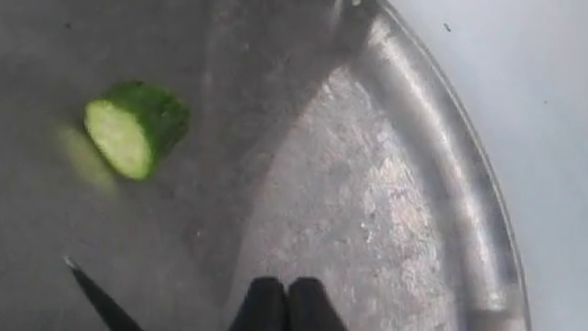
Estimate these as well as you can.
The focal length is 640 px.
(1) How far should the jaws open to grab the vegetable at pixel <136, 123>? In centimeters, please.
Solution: Maybe 2.4 cm.
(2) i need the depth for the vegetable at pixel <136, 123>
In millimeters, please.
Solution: Approximately 161 mm.
